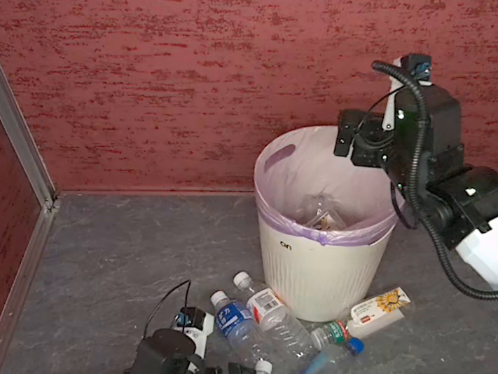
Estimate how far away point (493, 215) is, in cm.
50.9
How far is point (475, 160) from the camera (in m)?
1.186
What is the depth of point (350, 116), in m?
0.655
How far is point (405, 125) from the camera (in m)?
0.543
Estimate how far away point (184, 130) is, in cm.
112.3
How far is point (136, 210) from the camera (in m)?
1.219
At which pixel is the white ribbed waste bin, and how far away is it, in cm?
(328, 283), 90.2 cm
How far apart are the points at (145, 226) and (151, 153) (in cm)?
17.0
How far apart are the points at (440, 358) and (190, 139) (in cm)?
70.0
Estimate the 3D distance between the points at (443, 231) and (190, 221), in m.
0.743
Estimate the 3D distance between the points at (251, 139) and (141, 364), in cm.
65.3
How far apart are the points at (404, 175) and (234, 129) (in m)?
0.620
